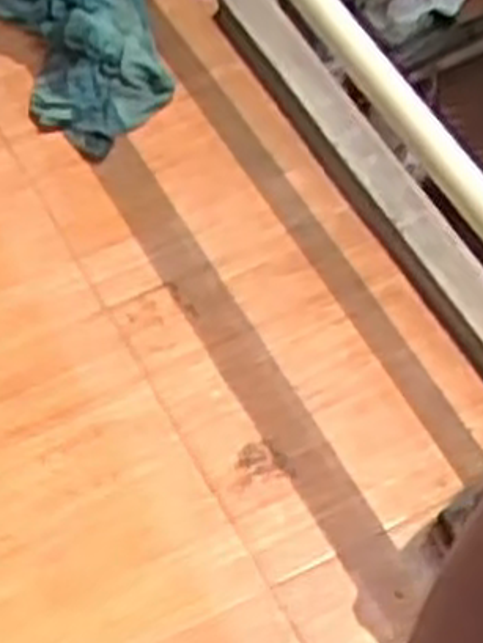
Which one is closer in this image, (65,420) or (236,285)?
(65,420)

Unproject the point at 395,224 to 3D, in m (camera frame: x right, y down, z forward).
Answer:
(0.193, -0.122, 1.588)

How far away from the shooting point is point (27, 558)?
4.146ft

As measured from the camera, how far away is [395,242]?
62.04 inches

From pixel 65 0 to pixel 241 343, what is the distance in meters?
0.54

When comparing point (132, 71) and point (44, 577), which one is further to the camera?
point (132, 71)

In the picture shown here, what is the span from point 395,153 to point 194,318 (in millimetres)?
353

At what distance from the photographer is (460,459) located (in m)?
1.38

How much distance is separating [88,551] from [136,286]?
33.9 cm

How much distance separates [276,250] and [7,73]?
42.0 cm

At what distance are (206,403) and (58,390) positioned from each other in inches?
6.60

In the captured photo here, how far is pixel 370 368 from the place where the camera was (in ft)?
4.73

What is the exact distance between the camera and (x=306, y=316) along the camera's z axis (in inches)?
58.15

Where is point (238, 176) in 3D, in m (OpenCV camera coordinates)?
(-0.005, -0.180, 1.566)

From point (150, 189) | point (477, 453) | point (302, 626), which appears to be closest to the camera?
point (302, 626)

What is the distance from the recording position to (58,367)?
138.9 centimetres

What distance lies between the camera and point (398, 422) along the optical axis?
140.6cm

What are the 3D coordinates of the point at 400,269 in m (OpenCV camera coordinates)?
(0.196, -0.063, 1.557)

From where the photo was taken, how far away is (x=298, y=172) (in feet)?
5.16

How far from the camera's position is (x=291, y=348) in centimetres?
143.7

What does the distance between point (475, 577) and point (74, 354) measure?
1.07m

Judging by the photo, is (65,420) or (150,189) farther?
(150,189)

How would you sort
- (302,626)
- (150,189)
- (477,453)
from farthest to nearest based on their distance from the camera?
(150,189) → (477,453) → (302,626)
